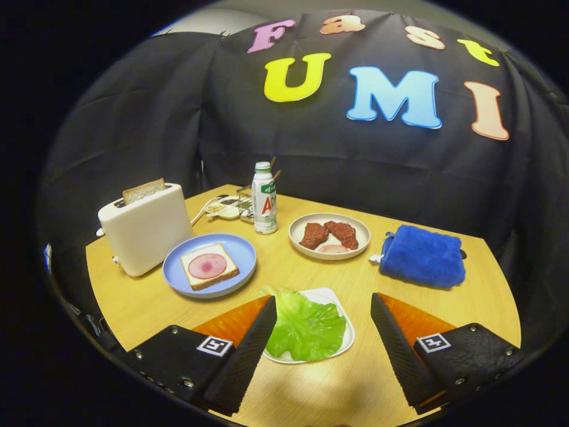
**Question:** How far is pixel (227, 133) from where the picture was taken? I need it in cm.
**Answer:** 81.1 cm.

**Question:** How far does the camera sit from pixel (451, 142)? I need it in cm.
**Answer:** 37.9 cm.

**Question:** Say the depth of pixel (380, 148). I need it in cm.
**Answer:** 52.8 cm.

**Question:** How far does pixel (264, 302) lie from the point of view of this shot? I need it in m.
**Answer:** 0.120 m.

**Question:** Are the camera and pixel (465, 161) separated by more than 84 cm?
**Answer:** No.

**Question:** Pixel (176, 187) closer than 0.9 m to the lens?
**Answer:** Yes.

